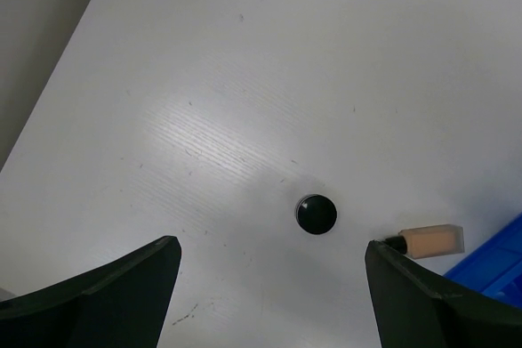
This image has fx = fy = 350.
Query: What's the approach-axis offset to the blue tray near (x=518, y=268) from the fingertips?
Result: 10.0 cm
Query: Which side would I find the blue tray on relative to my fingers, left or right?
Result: right
